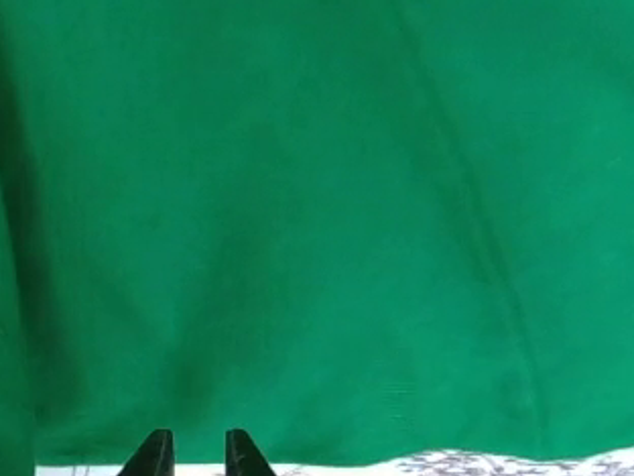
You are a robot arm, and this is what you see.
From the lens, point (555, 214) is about 151 mm away.
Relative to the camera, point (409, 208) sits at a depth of 147 mm.
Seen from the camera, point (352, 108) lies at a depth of 137 mm.
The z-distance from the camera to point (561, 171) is 147 mm.
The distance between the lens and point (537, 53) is 135 mm.
